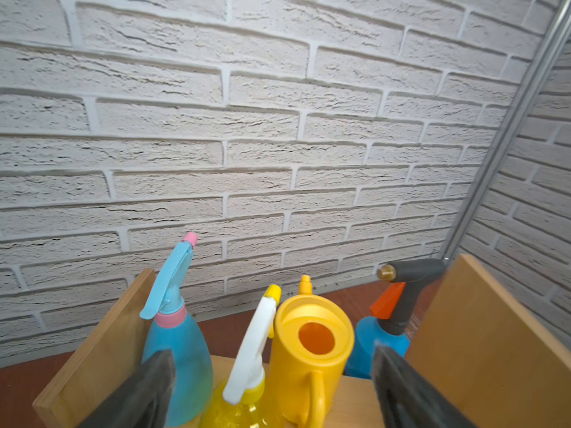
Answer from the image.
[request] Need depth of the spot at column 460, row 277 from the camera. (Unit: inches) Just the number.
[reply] 9.8
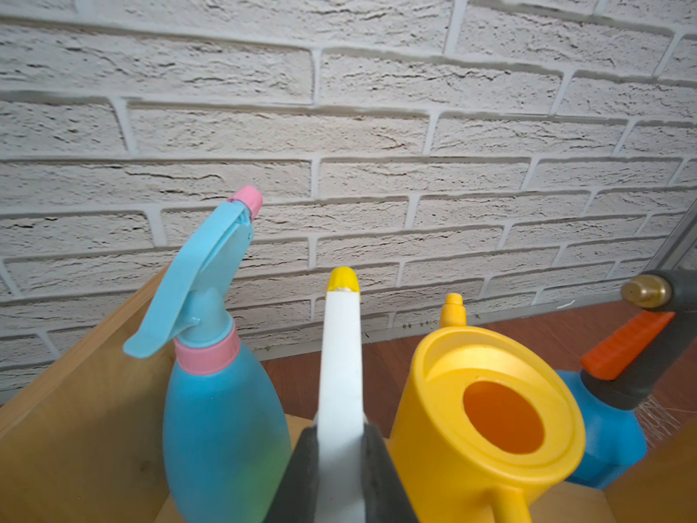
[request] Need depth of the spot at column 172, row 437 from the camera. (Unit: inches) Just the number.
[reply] 6.1
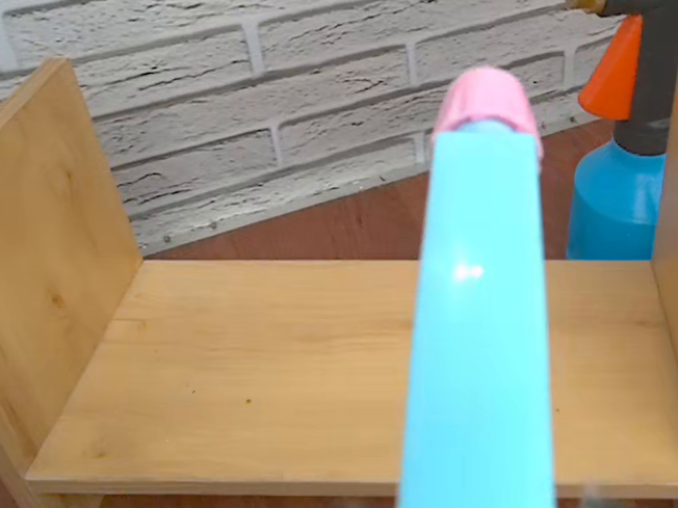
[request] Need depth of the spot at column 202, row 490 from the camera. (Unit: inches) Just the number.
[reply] 15.5
